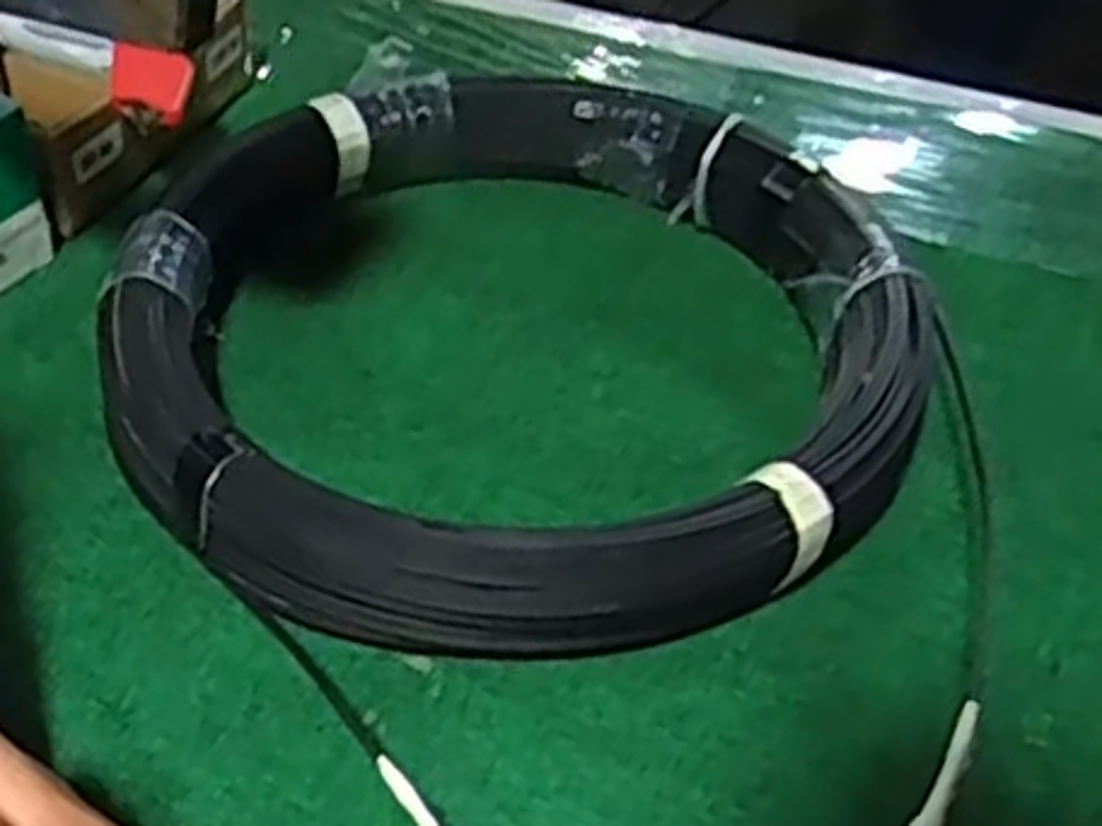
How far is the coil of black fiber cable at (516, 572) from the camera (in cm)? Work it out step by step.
Edge pixels: (95, 355), (936, 355)
True size ≈ 31.7 cm
Apparent size = 936 - 95 = 841 px
Focal length ≈ 1390 px
Depth = focal length × true size / apparent size = 1390 × 31.7 / 841 = 52.4 cm
